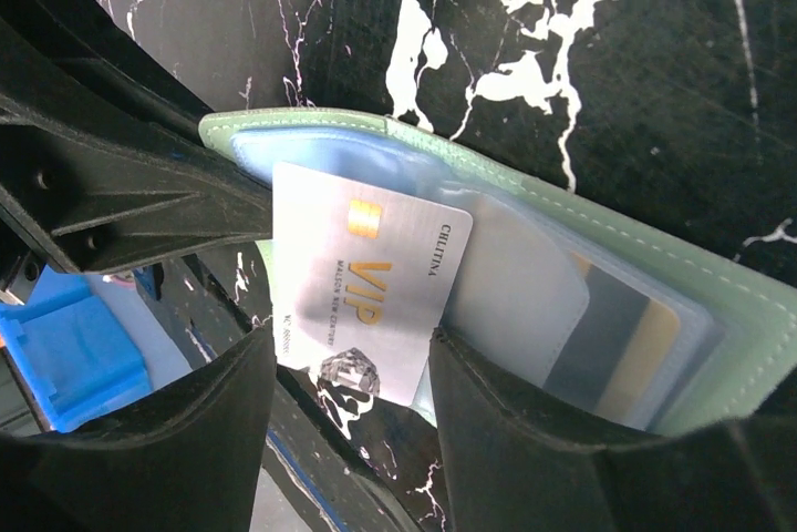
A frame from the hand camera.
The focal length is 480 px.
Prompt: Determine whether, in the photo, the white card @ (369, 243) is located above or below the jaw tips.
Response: Above

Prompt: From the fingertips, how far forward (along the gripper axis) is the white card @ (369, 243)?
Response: 13 millimetres

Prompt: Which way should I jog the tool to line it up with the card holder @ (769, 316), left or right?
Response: Right

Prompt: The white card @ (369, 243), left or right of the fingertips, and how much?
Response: Right: 5 millimetres

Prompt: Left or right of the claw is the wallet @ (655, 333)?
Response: Right

